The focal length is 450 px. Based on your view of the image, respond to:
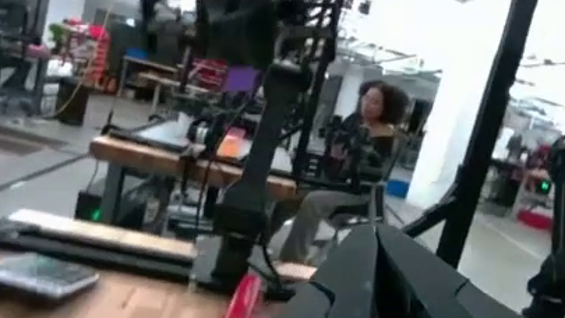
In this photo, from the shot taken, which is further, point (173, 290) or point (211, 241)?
point (211, 241)

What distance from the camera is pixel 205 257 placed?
0.803 m

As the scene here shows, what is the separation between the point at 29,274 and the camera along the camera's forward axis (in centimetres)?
63.4

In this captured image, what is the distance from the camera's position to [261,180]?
0.718 meters

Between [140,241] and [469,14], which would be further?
[469,14]

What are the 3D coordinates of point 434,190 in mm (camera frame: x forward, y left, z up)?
(5283, -1844, -380)

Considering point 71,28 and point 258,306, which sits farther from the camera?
point 71,28

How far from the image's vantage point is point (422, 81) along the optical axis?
531.9cm

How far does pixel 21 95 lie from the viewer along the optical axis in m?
5.639

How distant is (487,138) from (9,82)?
6024mm

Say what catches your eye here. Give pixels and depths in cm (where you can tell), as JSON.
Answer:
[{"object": "dark calculator", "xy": [31, 275], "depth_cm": 62.9}, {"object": "person", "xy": [366, 135]}]

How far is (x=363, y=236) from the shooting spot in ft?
0.313

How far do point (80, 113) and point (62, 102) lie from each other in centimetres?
22.5

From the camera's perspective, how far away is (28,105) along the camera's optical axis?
223.36 inches

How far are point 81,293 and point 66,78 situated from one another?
558.2 cm

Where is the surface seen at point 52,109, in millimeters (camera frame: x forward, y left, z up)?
(5721, 2692, 582)

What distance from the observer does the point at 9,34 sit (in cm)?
547.2

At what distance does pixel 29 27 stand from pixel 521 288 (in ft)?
19.136
